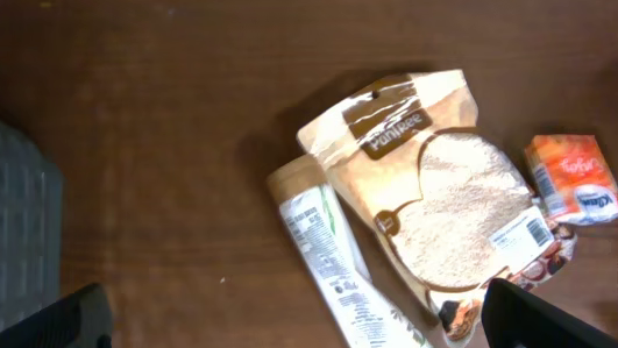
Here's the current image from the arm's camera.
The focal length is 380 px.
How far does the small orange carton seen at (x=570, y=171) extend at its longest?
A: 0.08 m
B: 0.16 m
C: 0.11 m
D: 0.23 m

A: 0.08 m

